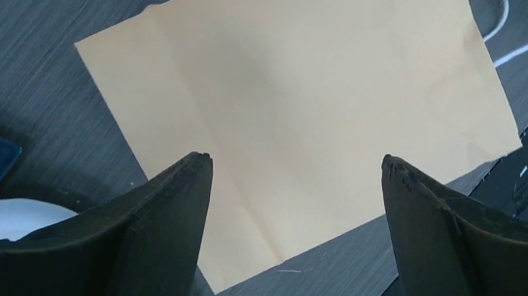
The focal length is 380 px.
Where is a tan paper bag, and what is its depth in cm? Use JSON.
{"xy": [334, 55], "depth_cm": 27.5}
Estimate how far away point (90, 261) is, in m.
0.065
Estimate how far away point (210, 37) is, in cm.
26.3
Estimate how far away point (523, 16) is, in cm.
40.3
